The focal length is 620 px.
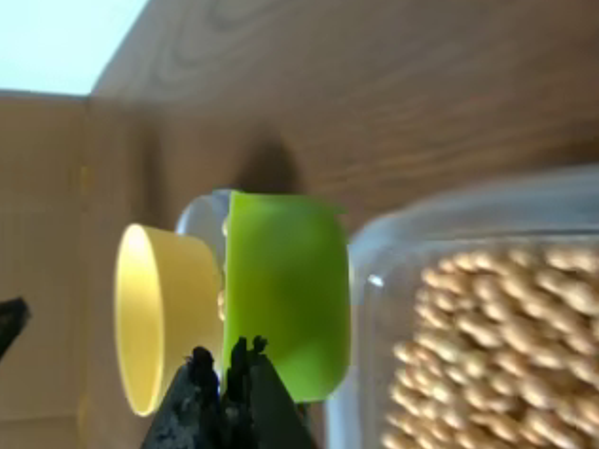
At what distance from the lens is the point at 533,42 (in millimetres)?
221

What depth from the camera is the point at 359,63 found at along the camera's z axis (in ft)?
1.030

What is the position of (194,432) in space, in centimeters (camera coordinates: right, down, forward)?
(-1.2, 2.4, 7.2)

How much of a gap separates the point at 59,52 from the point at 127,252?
0.597 m

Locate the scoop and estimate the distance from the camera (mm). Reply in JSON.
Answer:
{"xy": [283, 290], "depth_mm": 114}

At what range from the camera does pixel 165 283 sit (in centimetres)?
34.0

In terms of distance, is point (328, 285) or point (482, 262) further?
point (482, 262)

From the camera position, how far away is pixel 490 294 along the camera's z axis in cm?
16.9

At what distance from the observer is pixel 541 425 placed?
0.499 feet

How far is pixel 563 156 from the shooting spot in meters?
0.211

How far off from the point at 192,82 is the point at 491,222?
1.481 ft

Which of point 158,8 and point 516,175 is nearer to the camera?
point 516,175

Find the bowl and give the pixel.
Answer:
(156, 321)

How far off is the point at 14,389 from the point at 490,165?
1.067 m

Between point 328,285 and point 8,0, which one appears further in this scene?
point 8,0

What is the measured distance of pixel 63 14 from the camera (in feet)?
2.416

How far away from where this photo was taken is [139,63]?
744mm

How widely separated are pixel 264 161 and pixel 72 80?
0.756 meters

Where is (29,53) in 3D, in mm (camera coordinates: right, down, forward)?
(-412, -260, 876)
